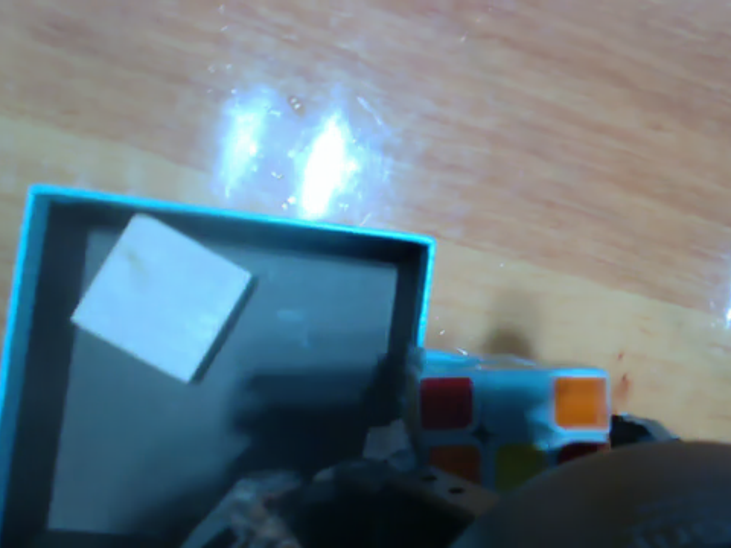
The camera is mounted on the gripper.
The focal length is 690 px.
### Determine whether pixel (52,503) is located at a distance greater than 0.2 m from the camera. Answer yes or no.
Yes.

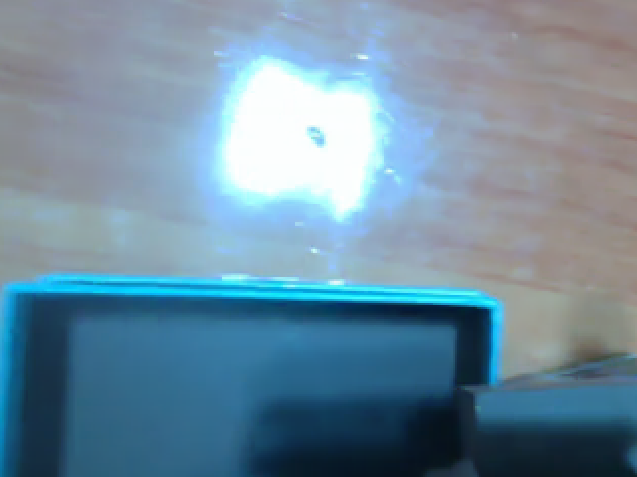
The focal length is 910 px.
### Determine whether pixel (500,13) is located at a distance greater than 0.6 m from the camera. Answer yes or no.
No.

